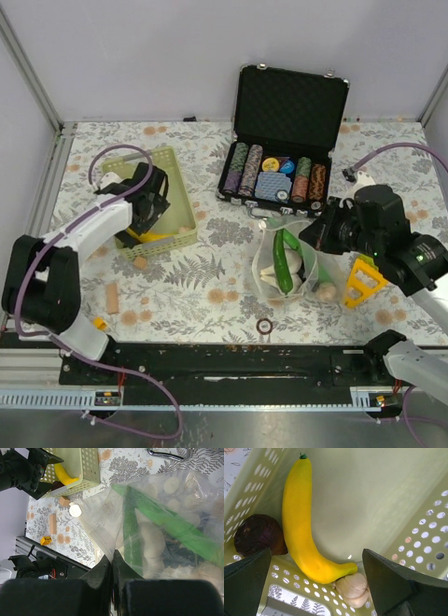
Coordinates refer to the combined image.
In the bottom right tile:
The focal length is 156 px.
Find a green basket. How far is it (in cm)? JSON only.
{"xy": [367, 497], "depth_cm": 20.5}
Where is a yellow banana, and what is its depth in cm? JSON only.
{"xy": [299, 516], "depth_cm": 16.3}
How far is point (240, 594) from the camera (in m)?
0.092
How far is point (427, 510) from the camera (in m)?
0.210
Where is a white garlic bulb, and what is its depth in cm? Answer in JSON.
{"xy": [352, 587], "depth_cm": 19.8}
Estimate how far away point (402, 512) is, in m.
0.220
